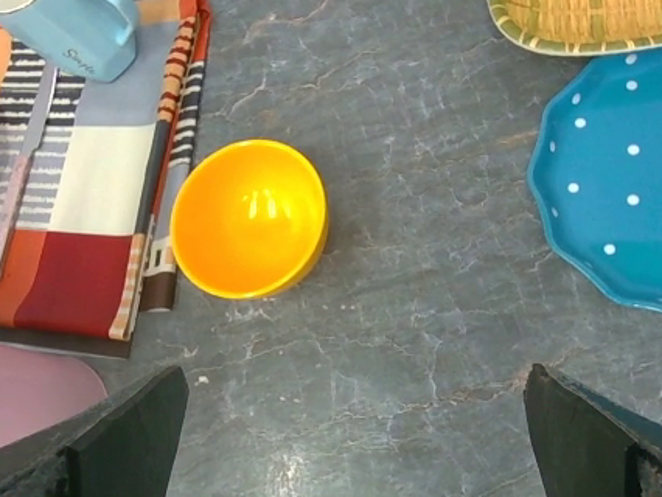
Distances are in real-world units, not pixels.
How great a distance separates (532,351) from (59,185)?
41.2 centimetres

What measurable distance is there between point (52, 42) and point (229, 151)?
179mm

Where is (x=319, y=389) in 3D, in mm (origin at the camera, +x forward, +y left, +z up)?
(420, 8, -98)

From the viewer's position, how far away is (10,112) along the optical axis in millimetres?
579

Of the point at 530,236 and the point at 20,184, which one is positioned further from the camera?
the point at 20,184

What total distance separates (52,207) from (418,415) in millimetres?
357

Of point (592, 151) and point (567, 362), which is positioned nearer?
point (567, 362)

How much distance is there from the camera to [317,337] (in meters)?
0.432

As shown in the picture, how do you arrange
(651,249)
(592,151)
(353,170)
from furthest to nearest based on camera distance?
(353,170)
(592,151)
(651,249)

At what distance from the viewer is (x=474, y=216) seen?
42.7 centimetres

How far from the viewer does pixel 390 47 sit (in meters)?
0.490

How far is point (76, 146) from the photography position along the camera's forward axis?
0.545 meters

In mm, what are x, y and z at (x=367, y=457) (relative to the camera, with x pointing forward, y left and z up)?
(396, -25, -140)

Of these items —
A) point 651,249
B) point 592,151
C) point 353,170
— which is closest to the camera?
point 651,249

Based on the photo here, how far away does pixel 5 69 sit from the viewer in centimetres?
59.8

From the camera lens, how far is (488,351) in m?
0.395

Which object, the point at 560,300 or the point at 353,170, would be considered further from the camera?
the point at 353,170

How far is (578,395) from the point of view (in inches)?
4.46

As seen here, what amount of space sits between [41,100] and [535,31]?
429 millimetres

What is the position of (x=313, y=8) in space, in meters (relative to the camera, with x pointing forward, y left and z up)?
(0.523, 0.014, 0.199)

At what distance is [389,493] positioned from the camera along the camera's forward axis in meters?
0.385

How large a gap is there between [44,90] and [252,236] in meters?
0.276

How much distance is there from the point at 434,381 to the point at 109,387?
0.819 ft
